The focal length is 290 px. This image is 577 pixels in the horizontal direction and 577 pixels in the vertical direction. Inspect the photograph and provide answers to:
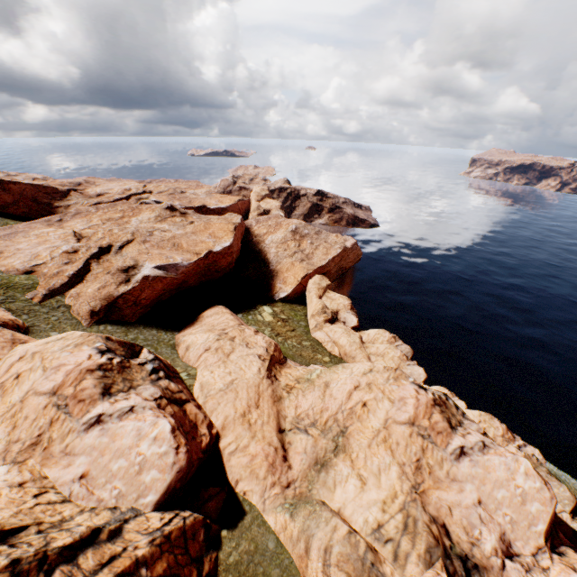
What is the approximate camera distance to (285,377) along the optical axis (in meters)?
28.6

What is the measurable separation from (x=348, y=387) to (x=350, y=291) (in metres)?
33.1

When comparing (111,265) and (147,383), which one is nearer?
(147,383)

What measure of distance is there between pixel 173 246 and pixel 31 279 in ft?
58.7

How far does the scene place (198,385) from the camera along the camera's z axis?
25.2m

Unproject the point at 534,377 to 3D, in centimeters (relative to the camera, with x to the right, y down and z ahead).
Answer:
(3310, 1197, 3888)

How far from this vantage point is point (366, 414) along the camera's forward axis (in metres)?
23.4

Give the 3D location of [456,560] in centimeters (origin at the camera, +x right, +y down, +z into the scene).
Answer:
(994, 1608, 1706)

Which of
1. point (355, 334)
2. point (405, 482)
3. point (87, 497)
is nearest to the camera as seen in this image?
point (87, 497)

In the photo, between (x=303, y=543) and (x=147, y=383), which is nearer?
(x=303, y=543)

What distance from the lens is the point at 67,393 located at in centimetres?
1889

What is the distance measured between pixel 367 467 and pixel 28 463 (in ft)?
69.7

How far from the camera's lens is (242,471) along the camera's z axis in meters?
20.2

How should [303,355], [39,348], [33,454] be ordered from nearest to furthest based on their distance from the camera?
1. [33,454]
2. [39,348]
3. [303,355]

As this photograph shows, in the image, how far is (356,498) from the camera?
19.5 meters

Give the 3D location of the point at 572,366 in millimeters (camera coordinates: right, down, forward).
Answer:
(40362, 11066, 40938)

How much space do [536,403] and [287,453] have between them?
3315 cm

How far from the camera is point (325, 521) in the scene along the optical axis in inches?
675

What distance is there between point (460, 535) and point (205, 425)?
1827 centimetres

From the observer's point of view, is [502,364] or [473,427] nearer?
[473,427]

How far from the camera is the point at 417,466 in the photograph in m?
21.0

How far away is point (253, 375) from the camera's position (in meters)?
27.1

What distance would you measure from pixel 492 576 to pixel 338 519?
9.50 meters
